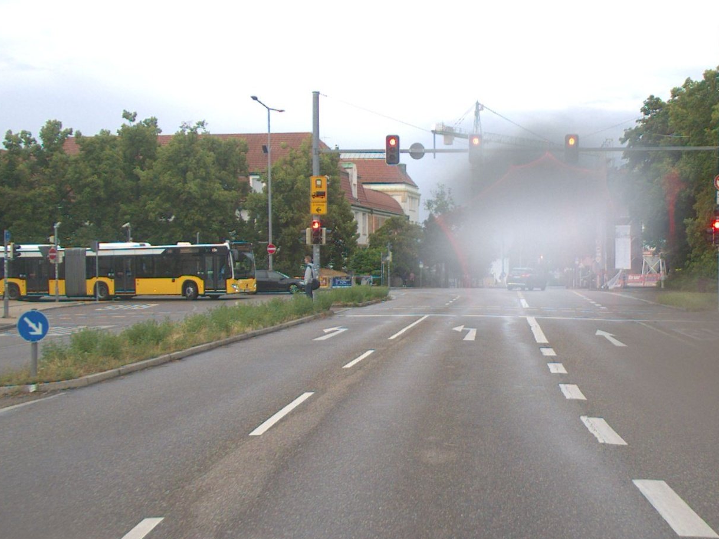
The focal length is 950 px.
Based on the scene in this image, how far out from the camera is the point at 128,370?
14.6 meters

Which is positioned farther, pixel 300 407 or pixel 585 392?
pixel 585 392

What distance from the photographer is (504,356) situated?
54.3 feet

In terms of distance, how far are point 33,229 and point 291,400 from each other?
7355 cm

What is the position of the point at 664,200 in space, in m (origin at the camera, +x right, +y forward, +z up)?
(20.63, 63.16, 4.48)

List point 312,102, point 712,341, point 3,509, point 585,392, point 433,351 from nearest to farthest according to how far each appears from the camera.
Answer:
1. point 3,509
2. point 585,392
3. point 433,351
4. point 712,341
5. point 312,102

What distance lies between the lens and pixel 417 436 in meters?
8.63

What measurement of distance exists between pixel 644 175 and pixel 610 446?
60700mm

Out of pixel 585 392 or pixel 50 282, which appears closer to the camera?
pixel 585 392

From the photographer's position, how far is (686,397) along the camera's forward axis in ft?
37.5

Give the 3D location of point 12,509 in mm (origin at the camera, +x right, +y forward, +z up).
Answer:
(-2226, 6324, -1470)

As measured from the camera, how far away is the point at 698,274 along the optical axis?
61.8 metres

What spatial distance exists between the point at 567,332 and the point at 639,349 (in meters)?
4.44

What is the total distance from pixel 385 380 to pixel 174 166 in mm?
70249

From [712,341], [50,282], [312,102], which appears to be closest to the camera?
[712,341]

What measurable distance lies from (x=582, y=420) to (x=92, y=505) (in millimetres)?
5126

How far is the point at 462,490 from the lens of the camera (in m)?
6.59

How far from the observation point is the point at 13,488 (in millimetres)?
6972

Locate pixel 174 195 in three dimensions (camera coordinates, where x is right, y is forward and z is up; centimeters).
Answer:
(-1521, 8039, 582)

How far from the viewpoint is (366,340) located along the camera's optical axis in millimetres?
19820

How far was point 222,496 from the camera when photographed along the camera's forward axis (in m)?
6.37

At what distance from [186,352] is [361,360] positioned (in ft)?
11.4

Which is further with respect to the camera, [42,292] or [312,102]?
[42,292]
